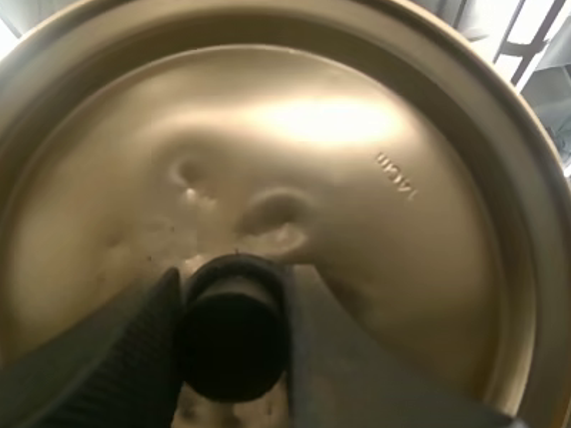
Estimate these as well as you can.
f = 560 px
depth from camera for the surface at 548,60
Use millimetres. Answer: 2666 mm from the camera.
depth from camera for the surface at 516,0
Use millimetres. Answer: 2165 mm from the camera.
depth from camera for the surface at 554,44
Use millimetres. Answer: 2544 mm from the camera.
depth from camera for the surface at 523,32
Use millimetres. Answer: 2055 mm from the camera.
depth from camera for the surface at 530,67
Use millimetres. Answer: 2356 mm from the camera.
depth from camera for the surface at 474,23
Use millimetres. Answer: 2235 mm from the camera.
